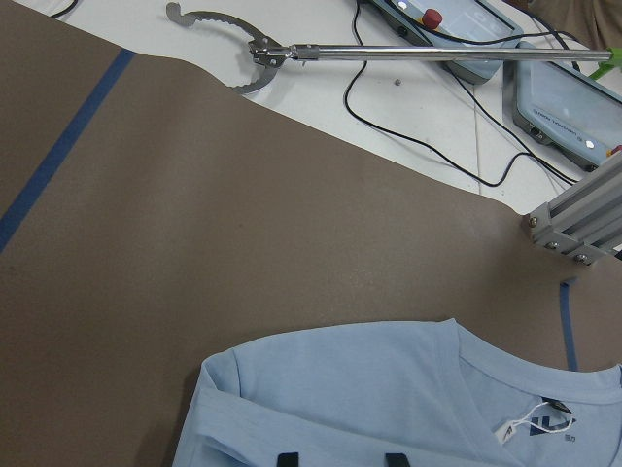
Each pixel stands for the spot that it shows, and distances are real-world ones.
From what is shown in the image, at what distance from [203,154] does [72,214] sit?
96mm

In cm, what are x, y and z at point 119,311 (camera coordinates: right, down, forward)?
(-10.5, 4.1, 24.8)

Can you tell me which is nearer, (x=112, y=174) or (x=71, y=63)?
(x=112, y=174)

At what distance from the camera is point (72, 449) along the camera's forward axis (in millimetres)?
209

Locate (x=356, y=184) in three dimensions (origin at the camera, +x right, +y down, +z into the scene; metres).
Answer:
(0.036, -0.041, 0.362)

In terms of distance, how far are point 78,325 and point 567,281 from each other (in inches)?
15.06

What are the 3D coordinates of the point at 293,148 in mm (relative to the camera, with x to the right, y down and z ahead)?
(-15, -69, 356)

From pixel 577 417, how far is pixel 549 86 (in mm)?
608

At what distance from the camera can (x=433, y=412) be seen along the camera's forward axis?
287 millimetres

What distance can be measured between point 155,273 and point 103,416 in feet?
0.26

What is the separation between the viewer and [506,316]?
35.2 centimetres

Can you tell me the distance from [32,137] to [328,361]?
0.23 m

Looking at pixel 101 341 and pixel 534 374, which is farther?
pixel 534 374

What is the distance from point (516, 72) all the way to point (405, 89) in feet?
0.78

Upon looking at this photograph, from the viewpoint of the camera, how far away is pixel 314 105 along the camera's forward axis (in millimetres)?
553

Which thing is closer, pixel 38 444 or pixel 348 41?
pixel 38 444

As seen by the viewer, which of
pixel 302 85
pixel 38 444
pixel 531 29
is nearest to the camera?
pixel 38 444

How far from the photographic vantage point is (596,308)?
39.5cm

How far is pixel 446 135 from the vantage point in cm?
62.3

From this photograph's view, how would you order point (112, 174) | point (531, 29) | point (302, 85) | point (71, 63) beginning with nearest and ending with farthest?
point (112, 174) → point (71, 63) → point (302, 85) → point (531, 29)

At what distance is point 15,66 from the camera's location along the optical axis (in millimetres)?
300

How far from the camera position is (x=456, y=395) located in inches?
11.79

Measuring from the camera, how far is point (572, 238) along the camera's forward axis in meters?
0.39
